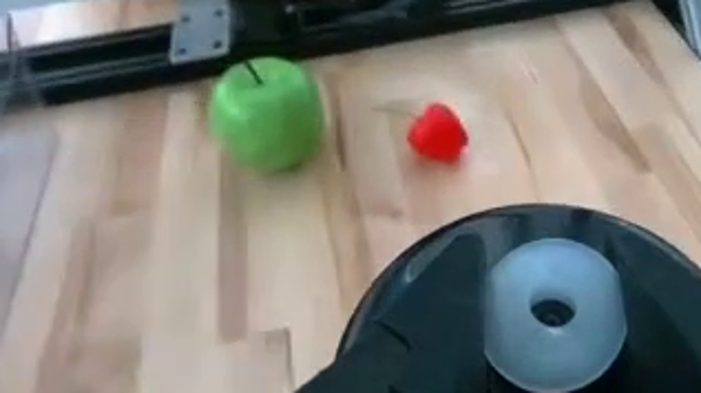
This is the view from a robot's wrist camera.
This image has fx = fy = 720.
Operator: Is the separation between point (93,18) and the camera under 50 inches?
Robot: Yes.
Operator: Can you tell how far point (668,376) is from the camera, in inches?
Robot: 3.0 inches.
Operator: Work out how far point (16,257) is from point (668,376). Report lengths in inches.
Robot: 20.7 inches.
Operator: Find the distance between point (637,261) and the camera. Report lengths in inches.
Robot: 3.5 inches.
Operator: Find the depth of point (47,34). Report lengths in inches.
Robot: 28.8 inches.
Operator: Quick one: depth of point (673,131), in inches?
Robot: 20.1 inches.
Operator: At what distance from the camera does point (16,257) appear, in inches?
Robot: 21.1 inches.
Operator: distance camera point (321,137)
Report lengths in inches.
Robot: 22.5 inches.
